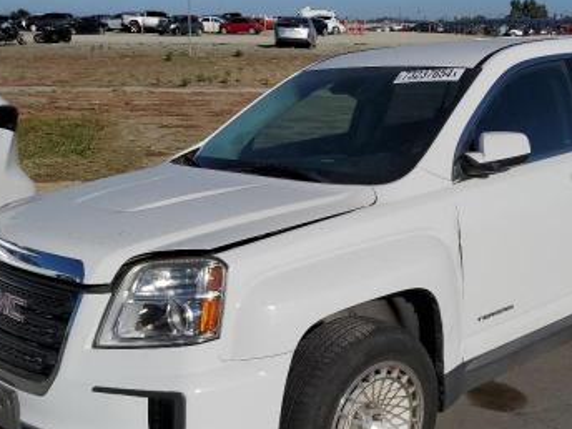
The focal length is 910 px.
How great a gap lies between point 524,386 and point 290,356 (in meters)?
2.09

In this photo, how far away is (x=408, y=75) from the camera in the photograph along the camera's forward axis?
4305 mm

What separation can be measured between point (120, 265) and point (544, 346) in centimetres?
207

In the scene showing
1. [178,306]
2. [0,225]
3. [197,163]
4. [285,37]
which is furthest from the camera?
[285,37]

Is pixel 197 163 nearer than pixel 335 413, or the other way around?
pixel 335 413

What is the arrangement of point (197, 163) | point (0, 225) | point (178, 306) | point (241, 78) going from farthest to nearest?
point (241, 78) → point (197, 163) → point (0, 225) → point (178, 306)

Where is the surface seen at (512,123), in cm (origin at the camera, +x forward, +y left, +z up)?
(405, -102, 41)

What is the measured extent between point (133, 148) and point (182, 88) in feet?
33.8

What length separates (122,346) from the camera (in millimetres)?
2956

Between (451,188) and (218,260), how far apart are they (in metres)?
1.15

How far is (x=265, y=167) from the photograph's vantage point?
4.12 metres

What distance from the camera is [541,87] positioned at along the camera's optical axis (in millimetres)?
4239

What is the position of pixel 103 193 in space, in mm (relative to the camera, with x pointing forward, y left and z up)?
(3862, 756, 83)

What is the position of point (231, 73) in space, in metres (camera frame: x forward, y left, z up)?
(27.31, 1.57, 4.11)

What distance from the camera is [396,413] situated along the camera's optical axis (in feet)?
11.3

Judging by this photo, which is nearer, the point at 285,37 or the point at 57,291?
the point at 57,291

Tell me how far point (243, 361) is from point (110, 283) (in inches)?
19.9

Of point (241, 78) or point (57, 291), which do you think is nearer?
point (57, 291)

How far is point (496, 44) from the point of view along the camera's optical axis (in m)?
4.46

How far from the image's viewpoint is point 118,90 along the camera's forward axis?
21.2 meters

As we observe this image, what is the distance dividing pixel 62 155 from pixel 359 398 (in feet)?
27.9

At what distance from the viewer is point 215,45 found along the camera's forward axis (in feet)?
158

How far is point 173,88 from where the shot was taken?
21.9 metres
